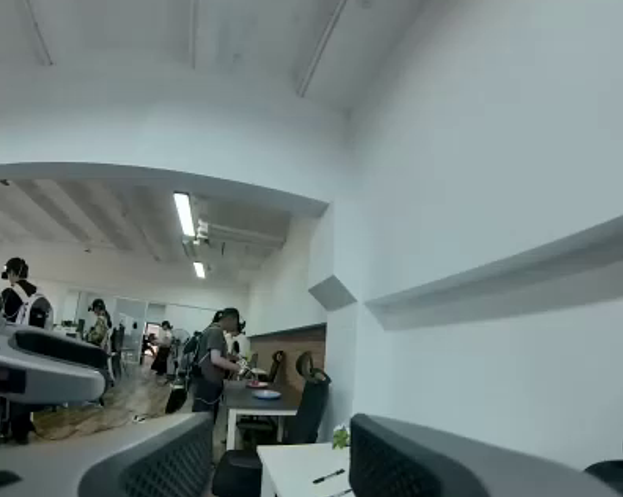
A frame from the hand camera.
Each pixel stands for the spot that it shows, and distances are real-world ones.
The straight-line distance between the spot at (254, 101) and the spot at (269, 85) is 0.3 metres.
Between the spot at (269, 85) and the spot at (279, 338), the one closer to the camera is the spot at (269, 85).
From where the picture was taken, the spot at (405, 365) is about 1.1 metres away.
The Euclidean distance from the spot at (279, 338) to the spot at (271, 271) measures 1.2 metres.
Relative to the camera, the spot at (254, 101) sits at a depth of 1.7 metres.
